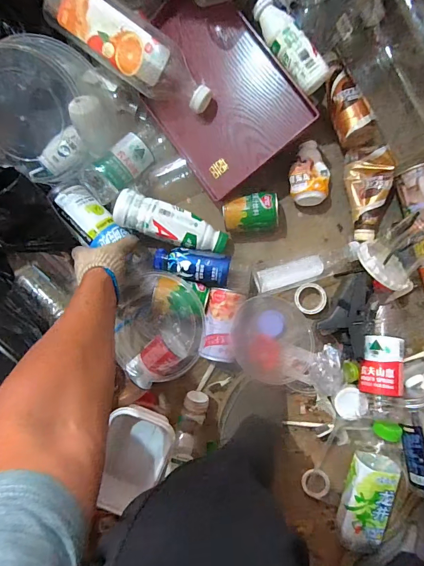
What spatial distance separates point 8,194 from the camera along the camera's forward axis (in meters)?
0.53

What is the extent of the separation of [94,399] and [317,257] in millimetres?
442

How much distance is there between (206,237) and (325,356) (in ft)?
0.91

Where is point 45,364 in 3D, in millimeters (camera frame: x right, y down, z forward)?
(-150, 74, 325)

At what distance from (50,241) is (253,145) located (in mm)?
366

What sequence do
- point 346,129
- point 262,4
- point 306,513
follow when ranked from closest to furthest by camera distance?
point 262,4 < point 346,129 < point 306,513

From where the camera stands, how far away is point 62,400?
31.0 centimetres

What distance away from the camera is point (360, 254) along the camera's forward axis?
0.54 meters

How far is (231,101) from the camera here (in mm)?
555

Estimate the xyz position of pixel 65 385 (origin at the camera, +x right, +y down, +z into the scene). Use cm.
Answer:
(-13.1, 9.1, 32.0)

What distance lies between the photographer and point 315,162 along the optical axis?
582 mm

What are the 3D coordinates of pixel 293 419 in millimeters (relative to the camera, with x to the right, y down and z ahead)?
(146, 242, 623)

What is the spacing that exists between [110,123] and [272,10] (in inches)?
11.56

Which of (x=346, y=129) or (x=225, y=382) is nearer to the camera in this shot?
(x=346, y=129)

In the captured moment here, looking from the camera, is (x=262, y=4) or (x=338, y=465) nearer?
(x=262, y=4)

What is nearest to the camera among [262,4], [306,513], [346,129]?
[262,4]

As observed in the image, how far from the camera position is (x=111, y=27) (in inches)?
19.72

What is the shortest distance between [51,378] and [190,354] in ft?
0.94

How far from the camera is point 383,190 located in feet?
1.85

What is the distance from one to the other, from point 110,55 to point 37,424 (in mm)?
509

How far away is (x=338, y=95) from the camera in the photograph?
549 mm

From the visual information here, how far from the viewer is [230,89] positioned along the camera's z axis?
552mm

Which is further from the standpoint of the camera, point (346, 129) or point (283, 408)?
point (283, 408)
